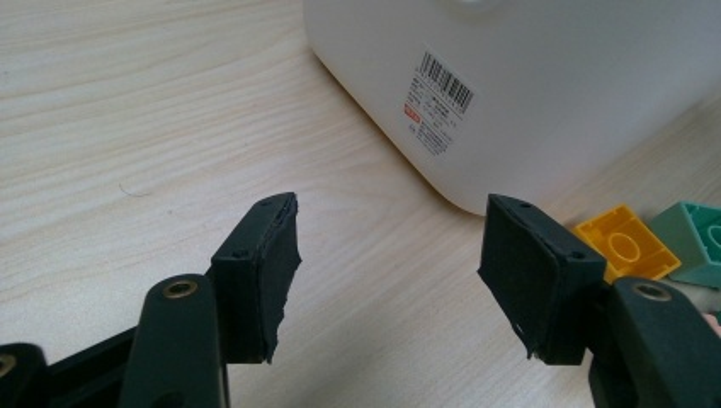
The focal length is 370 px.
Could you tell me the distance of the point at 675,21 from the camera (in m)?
0.086

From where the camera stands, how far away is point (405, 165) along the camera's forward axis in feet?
0.604

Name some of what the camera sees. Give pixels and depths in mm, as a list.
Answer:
- yellow brick (623, 243): 152 mm

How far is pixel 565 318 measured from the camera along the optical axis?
69 millimetres

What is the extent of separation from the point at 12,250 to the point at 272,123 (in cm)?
11.4

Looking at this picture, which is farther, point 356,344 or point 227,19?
point 227,19

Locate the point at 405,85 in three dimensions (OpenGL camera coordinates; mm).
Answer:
(18, 47, -146)

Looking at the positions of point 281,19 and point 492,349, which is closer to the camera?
point 492,349

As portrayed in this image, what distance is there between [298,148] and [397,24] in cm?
7.4

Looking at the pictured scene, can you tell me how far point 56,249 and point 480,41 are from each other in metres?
0.165

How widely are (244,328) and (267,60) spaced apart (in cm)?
18.0

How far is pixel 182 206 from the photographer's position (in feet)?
0.506

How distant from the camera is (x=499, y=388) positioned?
0.438 feet

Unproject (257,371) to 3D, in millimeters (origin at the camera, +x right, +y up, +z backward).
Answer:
(-35, -57, -125)

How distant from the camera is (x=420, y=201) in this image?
0.174 metres

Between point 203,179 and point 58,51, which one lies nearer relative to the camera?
point 203,179

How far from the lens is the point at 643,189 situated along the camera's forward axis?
20.0 centimetres

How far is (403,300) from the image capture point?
0.147 m
